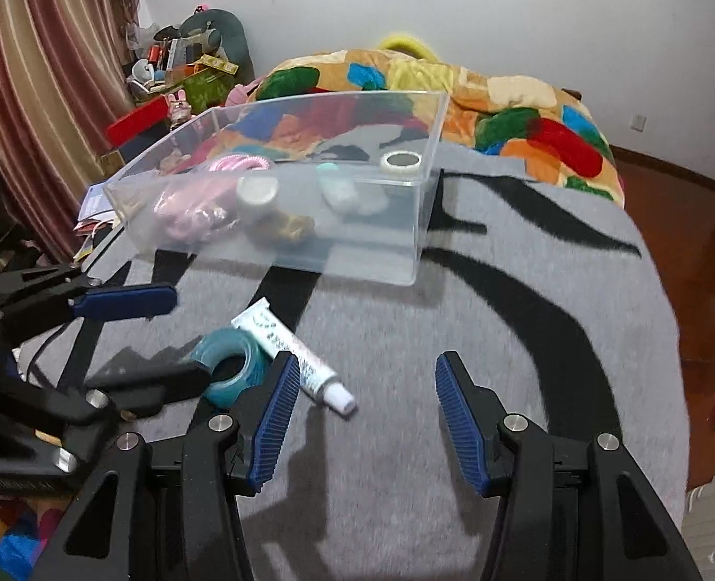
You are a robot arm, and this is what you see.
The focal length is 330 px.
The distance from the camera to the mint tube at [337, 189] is 15.1cm.
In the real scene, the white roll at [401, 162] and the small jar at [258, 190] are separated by 13.3cm, point to point.
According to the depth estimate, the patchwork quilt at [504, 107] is 59.6cm from the camera.
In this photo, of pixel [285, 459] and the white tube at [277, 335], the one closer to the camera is pixel [285, 459].
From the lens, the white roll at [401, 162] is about 25.1cm away.
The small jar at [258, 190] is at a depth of 16.6cm.
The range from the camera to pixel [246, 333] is 16.0cm.
